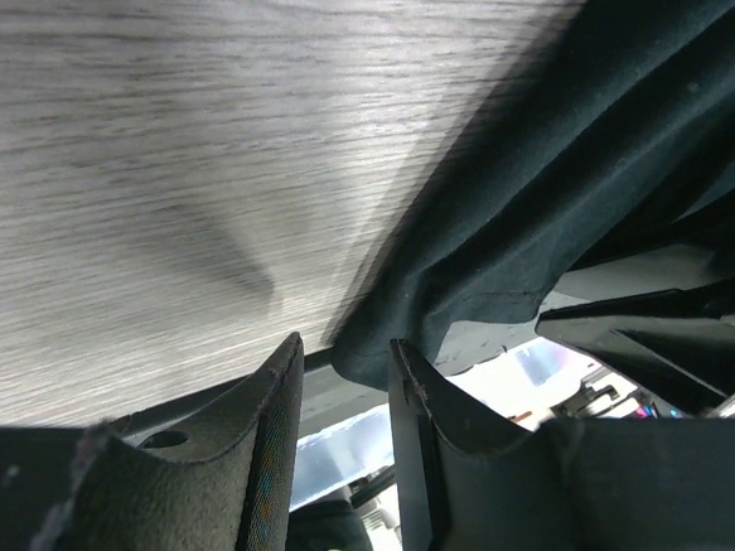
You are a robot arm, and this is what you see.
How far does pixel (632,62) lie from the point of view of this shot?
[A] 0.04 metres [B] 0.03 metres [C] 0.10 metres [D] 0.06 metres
[C] 0.10 metres
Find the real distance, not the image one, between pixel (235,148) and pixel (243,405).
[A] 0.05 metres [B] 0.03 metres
[A] 0.05 metres
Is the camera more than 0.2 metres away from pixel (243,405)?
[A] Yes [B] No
[B] No
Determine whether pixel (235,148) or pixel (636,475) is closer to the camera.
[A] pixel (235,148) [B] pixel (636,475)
[B] pixel (636,475)
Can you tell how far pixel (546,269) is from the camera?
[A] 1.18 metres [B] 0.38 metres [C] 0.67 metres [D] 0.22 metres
[D] 0.22 metres
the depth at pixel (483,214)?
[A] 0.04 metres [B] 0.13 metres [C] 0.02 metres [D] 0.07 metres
[B] 0.13 metres
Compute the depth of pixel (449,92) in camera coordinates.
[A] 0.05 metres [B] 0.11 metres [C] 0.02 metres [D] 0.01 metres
[B] 0.11 metres
